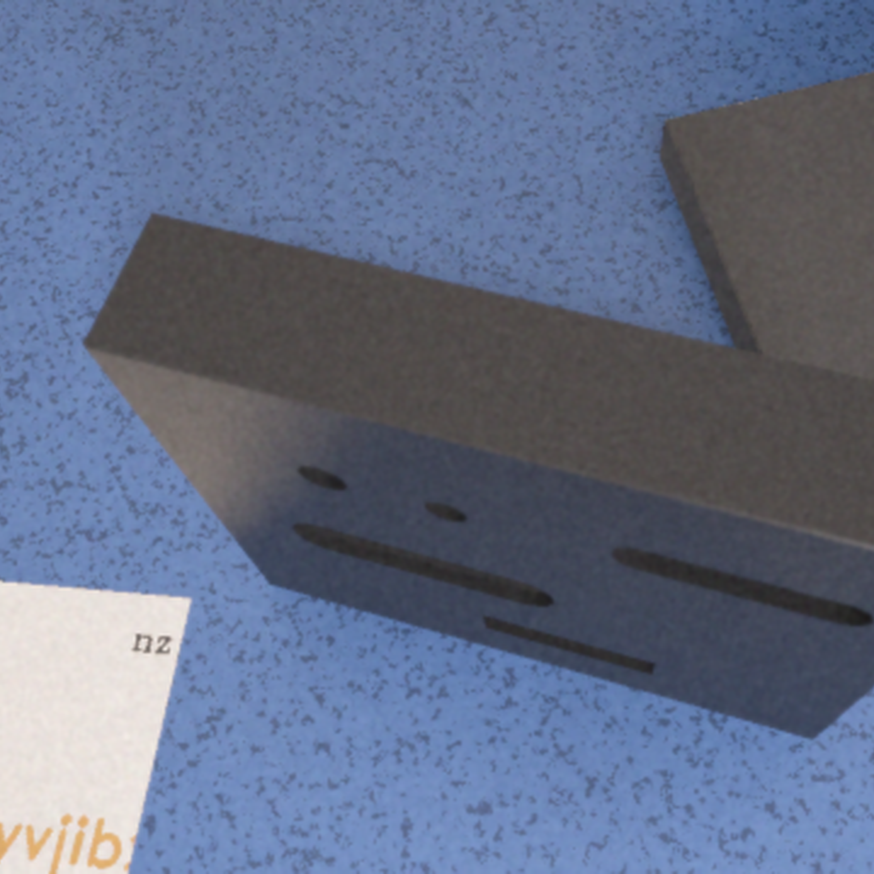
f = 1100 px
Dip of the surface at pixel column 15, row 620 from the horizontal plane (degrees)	0°
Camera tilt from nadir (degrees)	26°
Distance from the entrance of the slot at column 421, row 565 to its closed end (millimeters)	4 millimetres
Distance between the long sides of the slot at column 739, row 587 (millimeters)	12 millimetres
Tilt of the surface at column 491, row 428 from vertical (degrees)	90°
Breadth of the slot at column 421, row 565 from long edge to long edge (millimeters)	18 millimetres
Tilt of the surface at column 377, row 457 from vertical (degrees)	0°
